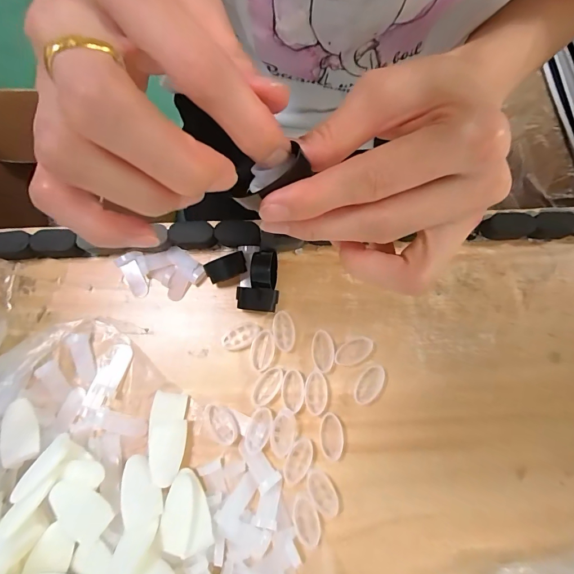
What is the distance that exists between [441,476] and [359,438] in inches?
2.54

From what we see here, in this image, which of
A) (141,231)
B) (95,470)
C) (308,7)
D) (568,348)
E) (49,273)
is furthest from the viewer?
(49,273)

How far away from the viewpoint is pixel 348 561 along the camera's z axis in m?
0.249

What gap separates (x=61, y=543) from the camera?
240 millimetres

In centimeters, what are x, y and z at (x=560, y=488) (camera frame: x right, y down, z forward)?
(20.0, 14.7, 25.4)

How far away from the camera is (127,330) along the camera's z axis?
0.961 ft

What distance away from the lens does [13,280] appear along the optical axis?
1.003 feet

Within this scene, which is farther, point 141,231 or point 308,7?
point 308,7

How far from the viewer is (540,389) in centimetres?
27.0

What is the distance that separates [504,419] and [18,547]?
343 mm

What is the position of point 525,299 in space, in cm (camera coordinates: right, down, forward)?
(19.8, 1.1, 28.4)

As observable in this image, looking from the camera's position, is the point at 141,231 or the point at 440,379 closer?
the point at 141,231

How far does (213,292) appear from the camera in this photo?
0.299 metres

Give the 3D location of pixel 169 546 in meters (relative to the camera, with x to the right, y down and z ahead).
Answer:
(-0.077, 0.169, 0.236)

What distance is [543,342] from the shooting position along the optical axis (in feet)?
0.913

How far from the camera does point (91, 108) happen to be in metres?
0.088

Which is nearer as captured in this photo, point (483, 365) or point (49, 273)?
point (483, 365)

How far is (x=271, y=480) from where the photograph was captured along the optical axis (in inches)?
10.21

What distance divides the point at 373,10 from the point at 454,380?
264 millimetres

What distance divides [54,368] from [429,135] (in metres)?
0.309

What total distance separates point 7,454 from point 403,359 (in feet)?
0.958

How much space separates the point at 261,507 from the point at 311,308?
5.92 inches

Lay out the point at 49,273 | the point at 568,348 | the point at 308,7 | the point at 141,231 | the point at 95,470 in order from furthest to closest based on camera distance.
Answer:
the point at 49,273 > the point at 568,348 > the point at 95,470 > the point at 308,7 > the point at 141,231
